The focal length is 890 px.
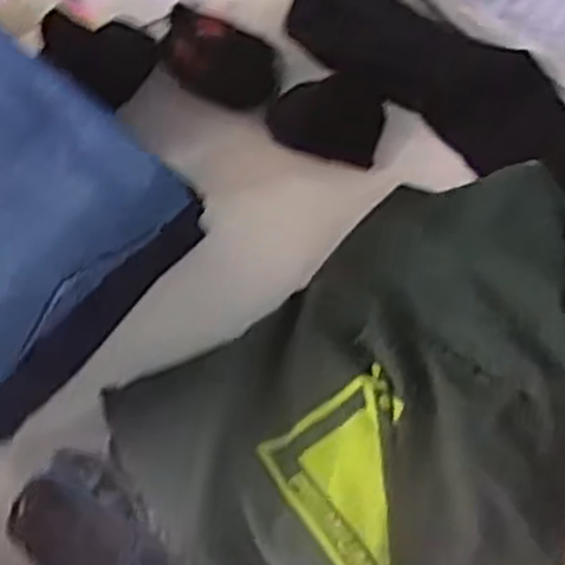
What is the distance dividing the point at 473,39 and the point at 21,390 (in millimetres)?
431

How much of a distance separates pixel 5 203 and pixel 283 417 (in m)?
0.23

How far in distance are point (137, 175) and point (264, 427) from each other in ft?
0.61

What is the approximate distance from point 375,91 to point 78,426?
33.7cm

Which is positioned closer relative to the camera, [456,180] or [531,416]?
[531,416]

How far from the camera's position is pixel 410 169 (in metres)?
0.68

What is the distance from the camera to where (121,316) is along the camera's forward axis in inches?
26.18

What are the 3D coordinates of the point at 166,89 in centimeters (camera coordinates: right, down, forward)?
(-8.7, -14.5, 65.7)

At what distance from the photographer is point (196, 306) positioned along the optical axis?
67.6cm

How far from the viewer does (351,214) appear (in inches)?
26.72

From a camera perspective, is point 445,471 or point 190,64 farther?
point 190,64

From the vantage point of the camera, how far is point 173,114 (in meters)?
0.66

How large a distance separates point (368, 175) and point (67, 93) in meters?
0.24

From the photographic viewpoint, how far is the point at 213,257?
0.68m

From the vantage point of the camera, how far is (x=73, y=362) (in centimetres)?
66.5

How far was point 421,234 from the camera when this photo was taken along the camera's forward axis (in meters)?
0.63

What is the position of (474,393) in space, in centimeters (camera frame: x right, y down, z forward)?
(12.7, 7.2, 59.2)

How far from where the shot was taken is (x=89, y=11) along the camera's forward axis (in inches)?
29.21

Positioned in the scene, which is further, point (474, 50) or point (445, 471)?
point (474, 50)

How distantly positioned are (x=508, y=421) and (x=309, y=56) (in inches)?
12.22

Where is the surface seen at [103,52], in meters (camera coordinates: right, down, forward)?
(-0.136, -0.175, 0.664)
